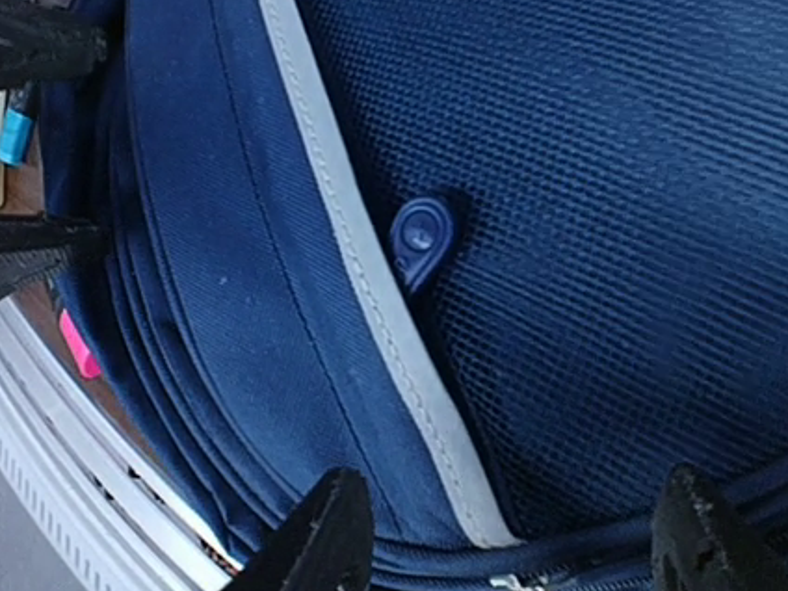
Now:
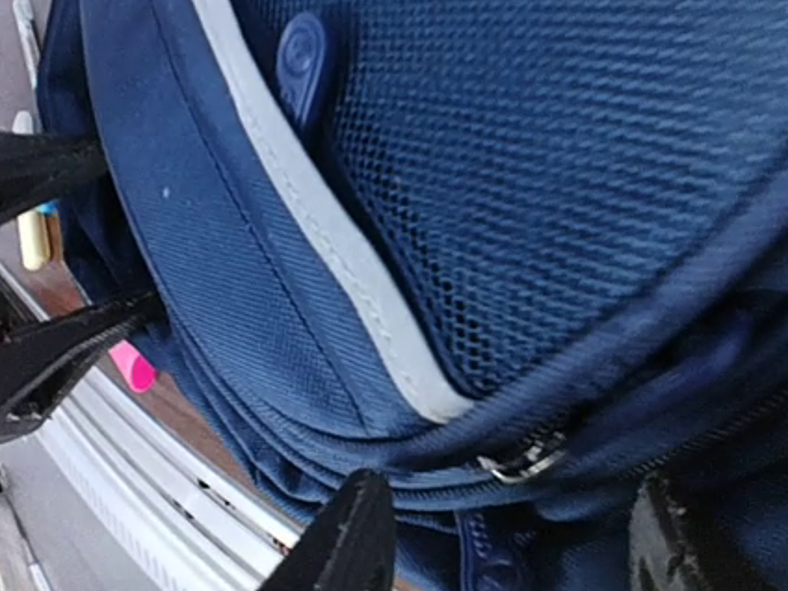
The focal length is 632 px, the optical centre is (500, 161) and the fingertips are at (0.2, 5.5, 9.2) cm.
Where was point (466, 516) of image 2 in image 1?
out of view
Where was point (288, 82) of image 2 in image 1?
[404, 253]
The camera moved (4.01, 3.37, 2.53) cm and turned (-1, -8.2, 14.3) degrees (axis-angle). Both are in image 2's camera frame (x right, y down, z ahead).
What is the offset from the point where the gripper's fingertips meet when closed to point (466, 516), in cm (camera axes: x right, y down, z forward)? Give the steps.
Match in image 1: out of view, so can't triangulate
Depth by eye ≈ 10.0 cm
Right of the camera ≈ -0.6 cm
Down from the camera ≈ 6.3 cm
Offset = (right, down, depth) − fingertips = (-0.6, 6.3, 10.0) − (0.2, 5.5, 9.2) = (-0.8, 0.8, 0.8) cm
Between the fingers? maybe
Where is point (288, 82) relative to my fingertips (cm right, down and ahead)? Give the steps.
Match in image 1: (404, 253)
Lens distortion: small
With the camera's turn undone = (404, 253) rotated by (1, 8.2, -14.3) degrees = (518, 251)
Parallax in x = 518 − 288 = 230 px
Pixels from centre = 518 − 500 = 18 px
Depth = (focal length × move right − pixels from centre × move ahead) / parallax = (632 × 4.01 − 18 × 2.53) / 230 = (2534.32 − 45.54) / 230 = 2488.78 / 230 = 10.8 cm
Right of the camera ≈ -3.8 cm
Down from the camera ≈ -1.4 cm
Offset = (right, down, depth) − fingertips = (-3.8, -1.4, 10.8) − (0.2, 5.5, 9.2) = (-4.0, -6.9, 1.6) cm
Between the fingers? no
